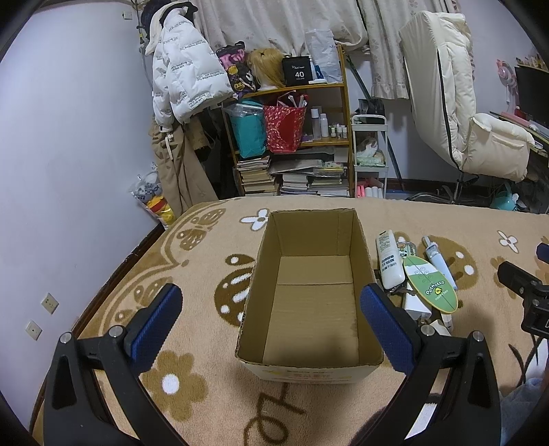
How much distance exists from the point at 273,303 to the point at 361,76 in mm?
1350

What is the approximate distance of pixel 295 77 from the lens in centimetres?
89.3

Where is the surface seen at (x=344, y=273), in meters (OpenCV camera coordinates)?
(0.132, 0.089, 0.361)

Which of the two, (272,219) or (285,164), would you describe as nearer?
(272,219)

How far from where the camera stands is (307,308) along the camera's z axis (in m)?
0.319

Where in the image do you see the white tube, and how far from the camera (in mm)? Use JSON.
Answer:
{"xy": [389, 262], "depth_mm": 322}

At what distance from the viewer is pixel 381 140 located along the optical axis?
3.917ft

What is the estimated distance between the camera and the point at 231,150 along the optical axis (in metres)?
1.241

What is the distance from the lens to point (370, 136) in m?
1.140

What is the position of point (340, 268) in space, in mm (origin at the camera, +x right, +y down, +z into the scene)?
(127, 81, 371)

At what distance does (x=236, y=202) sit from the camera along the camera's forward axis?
2.181 feet

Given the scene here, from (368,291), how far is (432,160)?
1.592m

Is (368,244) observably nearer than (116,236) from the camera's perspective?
Yes

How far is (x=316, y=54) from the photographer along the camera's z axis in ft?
2.679

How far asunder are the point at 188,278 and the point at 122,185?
1018 millimetres

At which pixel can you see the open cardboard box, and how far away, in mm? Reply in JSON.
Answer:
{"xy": [311, 295], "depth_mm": 337}

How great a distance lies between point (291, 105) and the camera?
924 mm

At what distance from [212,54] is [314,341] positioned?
1.110m
